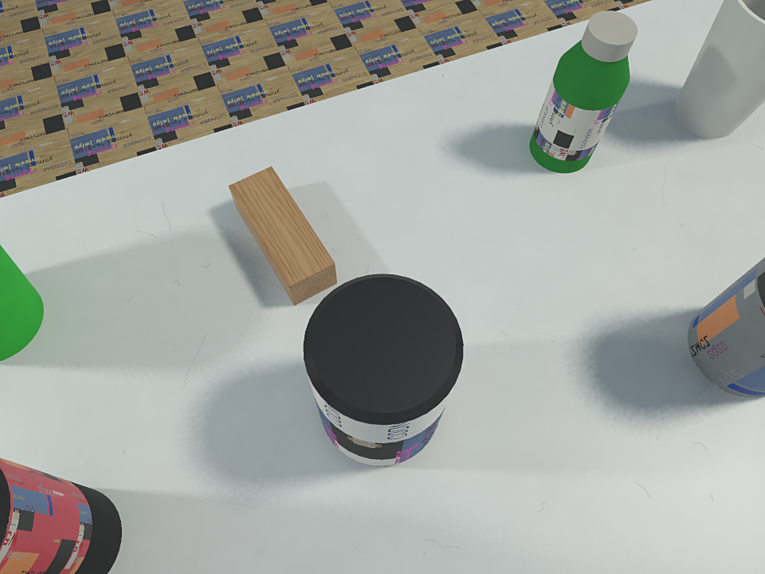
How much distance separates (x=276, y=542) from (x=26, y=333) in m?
0.206

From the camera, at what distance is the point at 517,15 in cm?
182.0

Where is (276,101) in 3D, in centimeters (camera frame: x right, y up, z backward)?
(-29.5, 51.7, -164.7)

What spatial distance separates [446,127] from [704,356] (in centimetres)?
24.8

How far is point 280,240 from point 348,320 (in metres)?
0.132

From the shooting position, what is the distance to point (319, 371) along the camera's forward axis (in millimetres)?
262

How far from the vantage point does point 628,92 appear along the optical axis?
48.8 centimetres

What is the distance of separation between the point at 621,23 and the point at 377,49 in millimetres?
1493

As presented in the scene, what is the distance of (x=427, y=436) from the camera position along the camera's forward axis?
32.1cm

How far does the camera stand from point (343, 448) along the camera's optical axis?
33.3cm

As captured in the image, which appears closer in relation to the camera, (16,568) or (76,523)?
(16,568)

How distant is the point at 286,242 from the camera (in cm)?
38.5

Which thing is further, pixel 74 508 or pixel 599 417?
pixel 599 417

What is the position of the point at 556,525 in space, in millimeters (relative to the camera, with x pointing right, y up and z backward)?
(100, -137, -338)

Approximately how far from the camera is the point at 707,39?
0.423 meters

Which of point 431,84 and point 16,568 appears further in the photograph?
point 431,84

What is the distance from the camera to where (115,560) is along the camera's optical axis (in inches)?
12.81

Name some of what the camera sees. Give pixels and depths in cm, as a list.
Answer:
- can (382, 366): 26.3 cm
- bottle (584, 93): 38.0 cm
